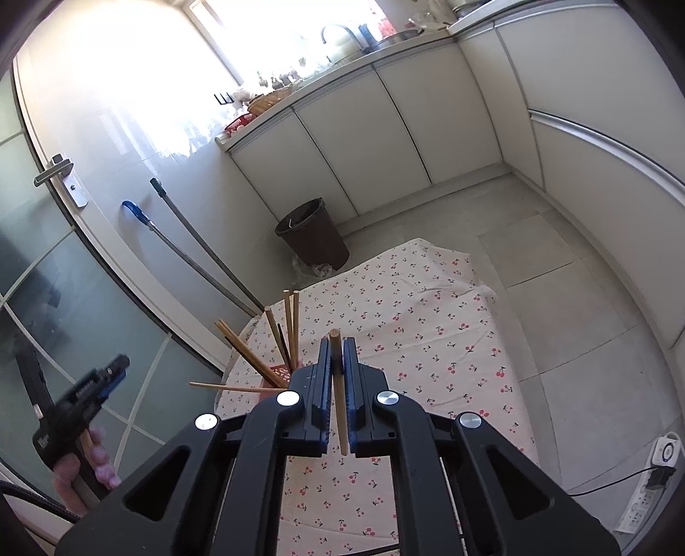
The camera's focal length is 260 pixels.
Question: At what distance from the camera does the cherry-print cloth near (415, 311) appear? Report lengths in mm.
Answer: 464 millimetres

Question: Looking at the picture, what's the actual width of the dark bin near (310, 232)? Report lengths in mm.
Answer: 214 millimetres

Question: Depth reading at the dark bin near (310, 232)? Report lengths in mm.
Answer: 1093 millimetres

